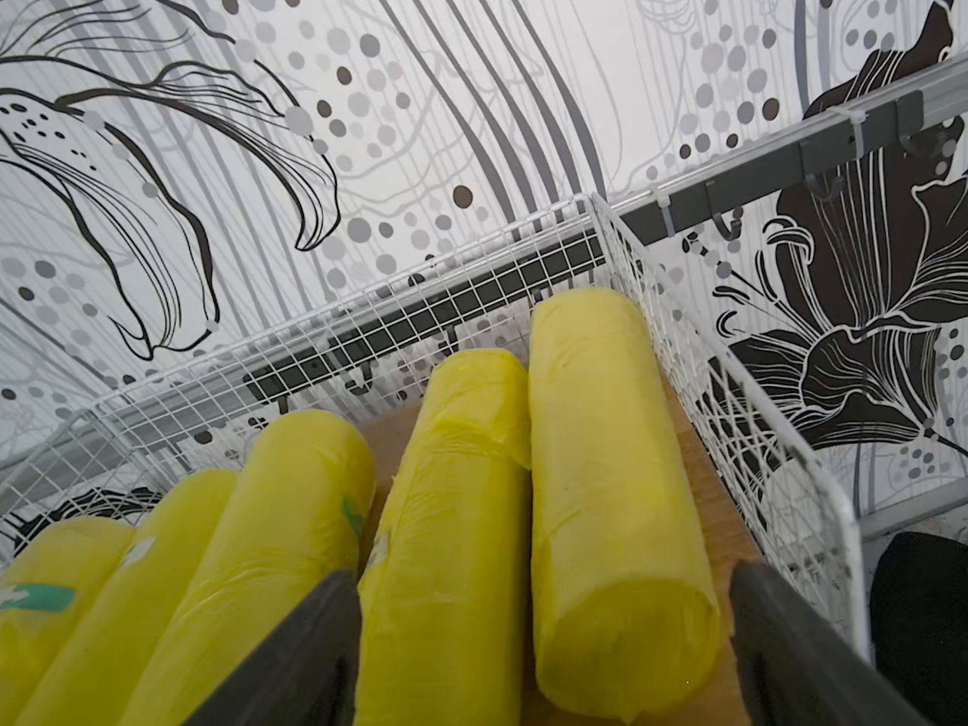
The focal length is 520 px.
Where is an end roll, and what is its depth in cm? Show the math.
Position in the image: (607, 490)
Opposite edges: (532, 508), (694, 502)
Size in the image = sqrt((694 - 532)^2 + (508 - 502)^2) = 162 px
True size: about 4.6 cm
Distance from the camera = focal length * true size / size in the image = 520 * 4.6 / 162 = 14.8 cm
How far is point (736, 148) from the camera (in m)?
0.384
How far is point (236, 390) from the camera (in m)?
0.409
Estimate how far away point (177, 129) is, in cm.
33.6
